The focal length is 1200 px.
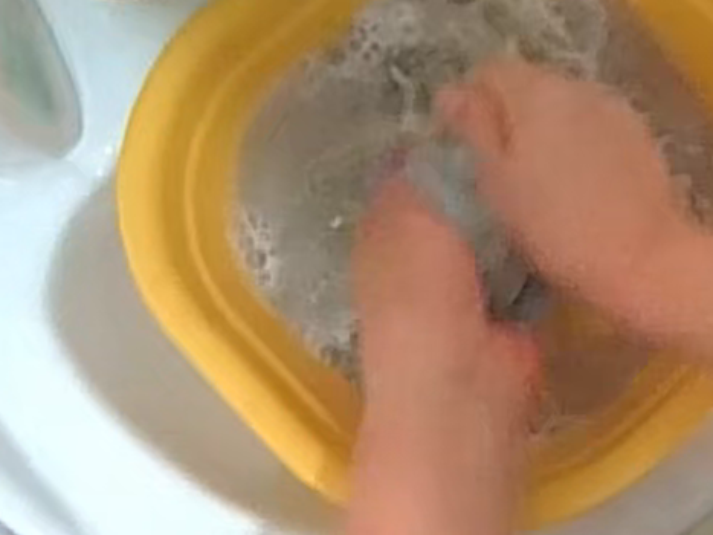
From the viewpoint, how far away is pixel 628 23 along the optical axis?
53.5cm

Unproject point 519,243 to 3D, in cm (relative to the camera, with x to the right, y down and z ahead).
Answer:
(5.8, -0.8, 42.3)

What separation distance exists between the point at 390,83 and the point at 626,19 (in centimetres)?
11.3

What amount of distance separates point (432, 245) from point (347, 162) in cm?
15.7

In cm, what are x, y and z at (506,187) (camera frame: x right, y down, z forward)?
(5.4, -2.9, 42.4)

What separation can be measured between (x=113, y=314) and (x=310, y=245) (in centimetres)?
9.1

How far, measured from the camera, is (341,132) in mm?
567

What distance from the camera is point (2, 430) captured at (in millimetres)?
518

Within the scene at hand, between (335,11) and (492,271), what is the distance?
177mm

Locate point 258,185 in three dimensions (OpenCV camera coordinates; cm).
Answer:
(-4.3, -3.8, 55.9)

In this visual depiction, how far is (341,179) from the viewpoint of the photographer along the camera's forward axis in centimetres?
57.1

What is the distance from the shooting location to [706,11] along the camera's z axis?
1.661ft

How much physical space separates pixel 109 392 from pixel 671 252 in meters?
0.251

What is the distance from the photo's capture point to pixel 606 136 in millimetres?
417

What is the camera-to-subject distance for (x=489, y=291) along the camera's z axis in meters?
0.431

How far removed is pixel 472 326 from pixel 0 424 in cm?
21.9

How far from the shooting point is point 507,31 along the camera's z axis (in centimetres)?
54.0

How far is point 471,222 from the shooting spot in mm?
431
